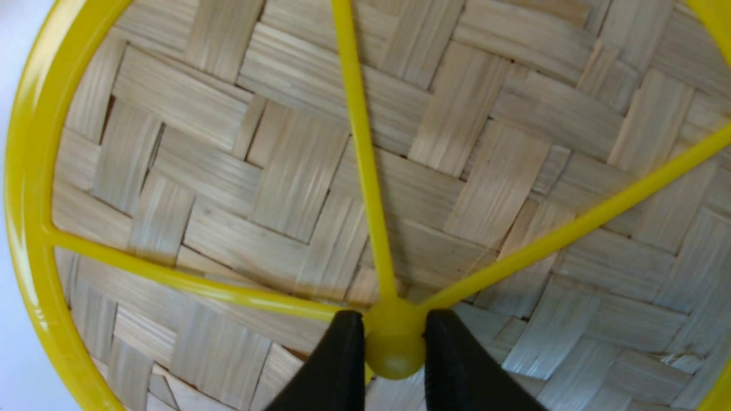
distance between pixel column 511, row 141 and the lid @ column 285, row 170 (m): 0.053
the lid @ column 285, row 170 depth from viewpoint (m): 0.123
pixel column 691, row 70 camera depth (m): 0.124
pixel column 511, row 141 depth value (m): 0.120
